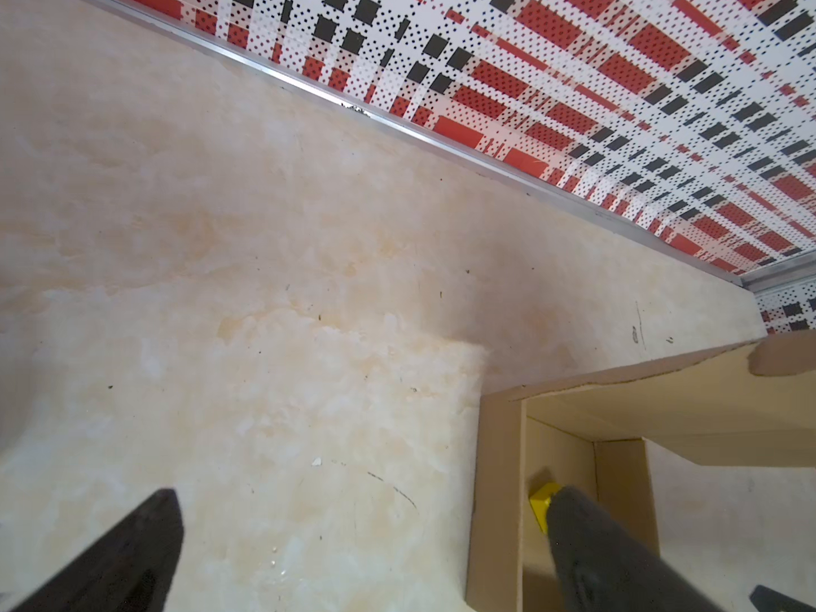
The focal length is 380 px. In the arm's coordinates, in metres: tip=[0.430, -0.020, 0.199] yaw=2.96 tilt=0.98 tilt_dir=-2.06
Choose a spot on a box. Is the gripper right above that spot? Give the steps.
Box: pixel (793, 400)
Where the gripper would land: (244, 499)
Offset right in the image ≈ 0.238 m
Offset up in the image ≈ 0.041 m
Image right, in the arm's axes = (cos(yaw), sin(yaw)) = (cos(2.96), sin(2.96)) = (-0.984, 0.181)
Image up, in the arm's axes = (-sin(yaw), cos(yaw)) = (-0.181, -0.984)
Move = offset right * image right + offset up * image up = 0.238 * (-0.984, 0.181) + 0.041 * (-0.181, -0.984) = (-0.242, 0.003) m
Goal = tip + move = (0.430, -0.020) + (-0.242, 0.003) = (0.188, -0.017) m
Length of the move = sqrt((-0.242)^2 + 0.003^2) = 0.242 m
Lined up (within 0.02 m)? 0.242 >= 0.02, so no
